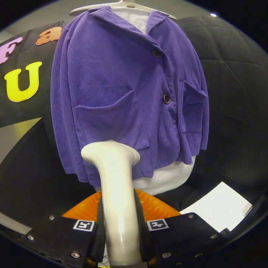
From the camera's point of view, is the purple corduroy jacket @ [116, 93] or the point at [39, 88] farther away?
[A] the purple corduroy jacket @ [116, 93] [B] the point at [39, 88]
[B]

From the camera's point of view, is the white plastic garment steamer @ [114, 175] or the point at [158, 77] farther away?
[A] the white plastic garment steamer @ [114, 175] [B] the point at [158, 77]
[B]

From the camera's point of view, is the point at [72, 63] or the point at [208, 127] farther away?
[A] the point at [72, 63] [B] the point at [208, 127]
[B]

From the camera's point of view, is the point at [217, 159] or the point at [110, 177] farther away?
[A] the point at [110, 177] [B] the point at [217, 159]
[B]

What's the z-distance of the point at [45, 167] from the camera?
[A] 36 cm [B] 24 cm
[B]

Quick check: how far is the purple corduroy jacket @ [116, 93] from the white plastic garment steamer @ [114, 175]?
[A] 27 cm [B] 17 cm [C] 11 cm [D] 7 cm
[B]

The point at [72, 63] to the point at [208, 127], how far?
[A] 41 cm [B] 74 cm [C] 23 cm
[A]

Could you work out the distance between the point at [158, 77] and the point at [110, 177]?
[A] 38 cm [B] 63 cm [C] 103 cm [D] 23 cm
[D]

